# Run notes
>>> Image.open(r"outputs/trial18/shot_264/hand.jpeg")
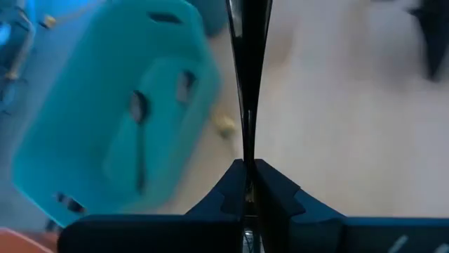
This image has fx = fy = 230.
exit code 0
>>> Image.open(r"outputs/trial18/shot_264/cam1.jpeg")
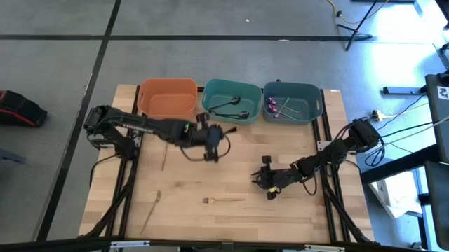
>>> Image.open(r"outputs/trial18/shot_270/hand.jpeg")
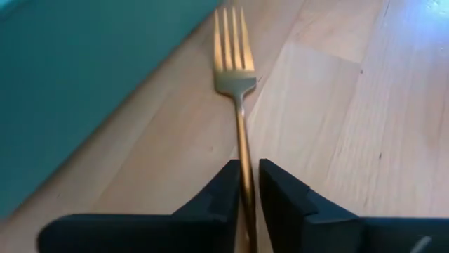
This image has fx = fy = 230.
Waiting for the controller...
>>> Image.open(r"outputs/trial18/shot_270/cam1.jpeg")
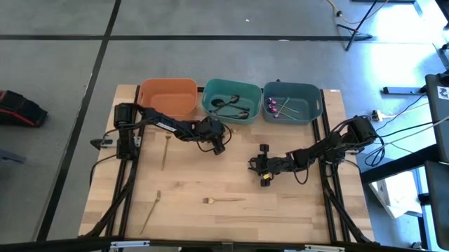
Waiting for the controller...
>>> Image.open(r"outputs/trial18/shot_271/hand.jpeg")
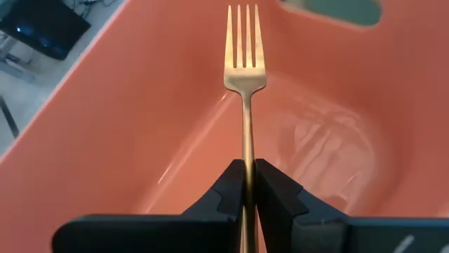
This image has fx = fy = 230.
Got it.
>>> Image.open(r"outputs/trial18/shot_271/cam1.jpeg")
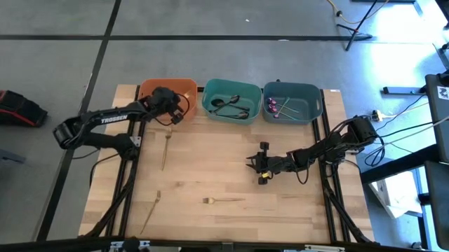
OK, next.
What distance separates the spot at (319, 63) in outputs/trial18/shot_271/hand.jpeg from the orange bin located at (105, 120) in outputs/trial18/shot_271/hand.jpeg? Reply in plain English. The distance separating the spot at (319, 63) in outputs/trial18/shot_271/hand.jpeg and the orange bin located at (105, 120) in outputs/trial18/shot_271/hand.jpeg is roughly 15.1 centimetres.
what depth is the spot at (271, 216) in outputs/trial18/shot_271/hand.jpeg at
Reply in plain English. Measured from the camera, the spot at (271, 216) in outputs/trial18/shot_271/hand.jpeg is 7.7 centimetres away.
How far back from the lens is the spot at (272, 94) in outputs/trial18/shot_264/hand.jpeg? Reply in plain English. The image puts the spot at (272, 94) in outputs/trial18/shot_264/hand.jpeg at a depth of 30.8 centimetres.
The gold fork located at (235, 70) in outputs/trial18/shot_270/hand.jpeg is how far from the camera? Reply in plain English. The distance from the camera to the gold fork located at (235, 70) in outputs/trial18/shot_270/hand.jpeg is 10.5 centimetres.
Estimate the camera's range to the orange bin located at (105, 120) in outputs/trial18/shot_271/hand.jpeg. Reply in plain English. The estimated depth of the orange bin located at (105, 120) in outputs/trial18/shot_271/hand.jpeg from the camera is 14.5 centimetres.
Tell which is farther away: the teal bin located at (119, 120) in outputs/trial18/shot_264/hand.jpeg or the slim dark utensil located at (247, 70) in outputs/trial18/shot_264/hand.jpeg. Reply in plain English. From the camera's viewpoint, the farther of the teal bin located at (119, 120) in outputs/trial18/shot_264/hand.jpeg and the slim dark utensil located at (247, 70) in outputs/trial18/shot_264/hand.jpeg is the teal bin.
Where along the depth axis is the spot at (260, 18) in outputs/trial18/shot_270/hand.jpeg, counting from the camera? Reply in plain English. The image puts the spot at (260, 18) in outputs/trial18/shot_270/hand.jpeg at a depth of 11.9 centimetres.
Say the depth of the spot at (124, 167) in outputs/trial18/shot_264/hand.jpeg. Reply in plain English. Relative to the camera, the spot at (124, 167) in outputs/trial18/shot_264/hand.jpeg sits at a depth of 34.8 centimetres.
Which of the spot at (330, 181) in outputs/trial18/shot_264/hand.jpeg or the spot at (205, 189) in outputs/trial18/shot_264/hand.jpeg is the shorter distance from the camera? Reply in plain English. When the spot at (330, 181) in outputs/trial18/shot_264/hand.jpeg and the spot at (205, 189) in outputs/trial18/shot_264/hand.jpeg are compared by distance to the camera, the closer is the spot at (330, 181) in outputs/trial18/shot_264/hand.jpeg.
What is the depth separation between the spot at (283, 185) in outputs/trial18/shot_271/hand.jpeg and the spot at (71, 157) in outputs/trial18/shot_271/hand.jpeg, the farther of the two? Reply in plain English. The depth of the spot at (71, 157) in outputs/trial18/shot_271/hand.jpeg exceeds that of the spot at (283, 185) in outputs/trial18/shot_271/hand.jpeg by 6.2 centimetres.
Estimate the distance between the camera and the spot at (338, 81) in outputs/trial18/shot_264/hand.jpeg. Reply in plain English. The spot at (338, 81) in outputs/trial18/shot_264/hand.jpeg has a depth from the camera of 28.4 centimetres.
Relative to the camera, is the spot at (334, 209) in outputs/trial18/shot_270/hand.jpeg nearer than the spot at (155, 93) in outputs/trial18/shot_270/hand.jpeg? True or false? true
